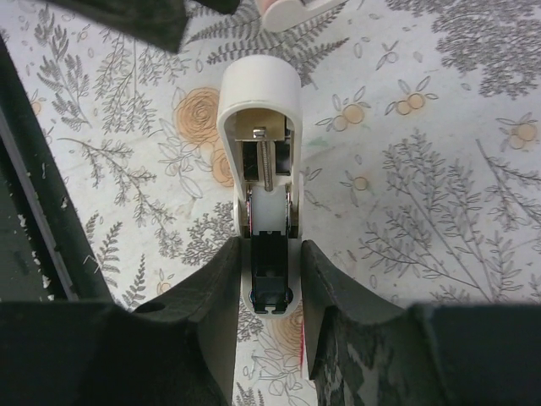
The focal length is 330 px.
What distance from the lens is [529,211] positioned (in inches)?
6.96

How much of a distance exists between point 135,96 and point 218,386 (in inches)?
8.45

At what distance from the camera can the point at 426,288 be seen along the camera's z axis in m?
0.183

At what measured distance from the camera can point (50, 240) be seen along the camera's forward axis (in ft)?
0.791

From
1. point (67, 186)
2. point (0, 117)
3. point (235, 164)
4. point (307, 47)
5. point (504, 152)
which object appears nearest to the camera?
point (235, 164)

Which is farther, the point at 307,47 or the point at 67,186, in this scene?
the point at 67,186

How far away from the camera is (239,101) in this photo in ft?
0.257

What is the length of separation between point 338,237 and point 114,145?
16.7 centimetres

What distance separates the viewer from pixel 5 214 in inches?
9.67

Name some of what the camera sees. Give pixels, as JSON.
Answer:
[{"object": "white plastic stapler", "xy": [259, 110]}]

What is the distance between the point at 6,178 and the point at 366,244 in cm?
26.8

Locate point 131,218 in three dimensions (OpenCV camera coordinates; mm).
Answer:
(-97, 8, 225)

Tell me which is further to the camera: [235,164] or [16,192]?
[16,192]

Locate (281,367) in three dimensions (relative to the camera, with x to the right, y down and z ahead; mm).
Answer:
(4, 95, 195)

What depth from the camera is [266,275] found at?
0.137 meters

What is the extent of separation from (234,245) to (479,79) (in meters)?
0.171

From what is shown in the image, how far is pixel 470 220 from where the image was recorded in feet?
0.598

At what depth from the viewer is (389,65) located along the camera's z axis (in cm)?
20.0
